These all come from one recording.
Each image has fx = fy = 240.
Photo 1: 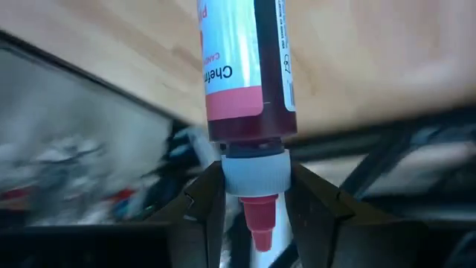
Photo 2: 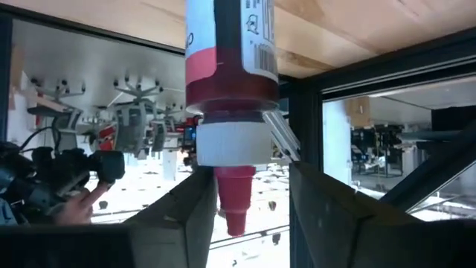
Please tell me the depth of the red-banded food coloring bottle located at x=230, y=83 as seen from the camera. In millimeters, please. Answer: 84 millimetres.
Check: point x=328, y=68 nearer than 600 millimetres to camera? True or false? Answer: True.
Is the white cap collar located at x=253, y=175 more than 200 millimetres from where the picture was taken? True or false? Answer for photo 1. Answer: False.
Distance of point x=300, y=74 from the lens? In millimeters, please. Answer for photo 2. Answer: 291 millimetres.
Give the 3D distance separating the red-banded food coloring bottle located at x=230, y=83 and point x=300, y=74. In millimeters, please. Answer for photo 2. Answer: 228 millimetres.
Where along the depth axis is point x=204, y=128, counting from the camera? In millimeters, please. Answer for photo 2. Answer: 91 millimetres.
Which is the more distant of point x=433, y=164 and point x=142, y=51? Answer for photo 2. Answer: Point x=142, y=51.
